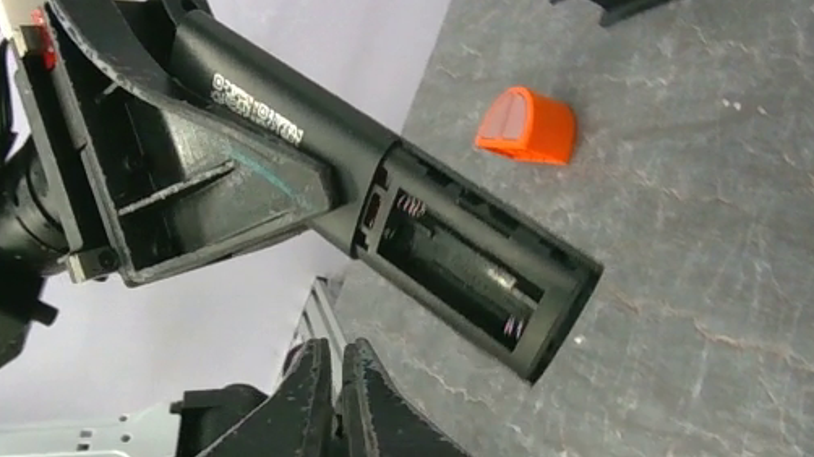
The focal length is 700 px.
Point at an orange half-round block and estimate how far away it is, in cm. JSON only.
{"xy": [527, 130], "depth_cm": 40.0}
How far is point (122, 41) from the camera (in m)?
0.23
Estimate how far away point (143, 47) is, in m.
0.23
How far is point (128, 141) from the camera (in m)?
0.23
